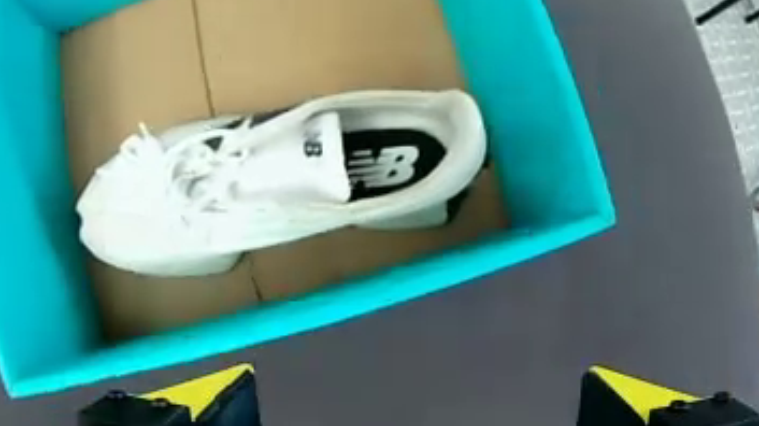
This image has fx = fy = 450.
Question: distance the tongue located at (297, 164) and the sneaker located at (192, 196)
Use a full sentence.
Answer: The vector from the tongue located at (297, 164) to the sneaker located at (192, 196) has a length of 6.5 centimeters.

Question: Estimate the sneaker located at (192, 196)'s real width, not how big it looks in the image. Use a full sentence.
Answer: From the image, the width of the sneaker located at (192, 196) is estimated at 7.3 centimeters.

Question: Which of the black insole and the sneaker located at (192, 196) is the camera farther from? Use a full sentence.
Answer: Of the black insole and the sneaker located at (192, 196), the one farther from the camera is the black insole.

